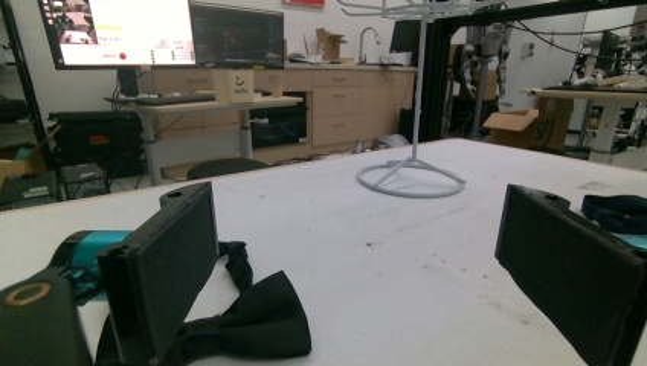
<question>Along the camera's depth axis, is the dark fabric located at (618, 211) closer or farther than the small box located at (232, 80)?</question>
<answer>closer</answer>
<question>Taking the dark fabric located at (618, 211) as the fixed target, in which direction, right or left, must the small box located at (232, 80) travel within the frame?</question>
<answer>right</answer>
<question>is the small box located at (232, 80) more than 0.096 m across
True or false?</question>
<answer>true</answer>
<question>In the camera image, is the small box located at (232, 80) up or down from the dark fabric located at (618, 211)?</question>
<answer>up</answer>
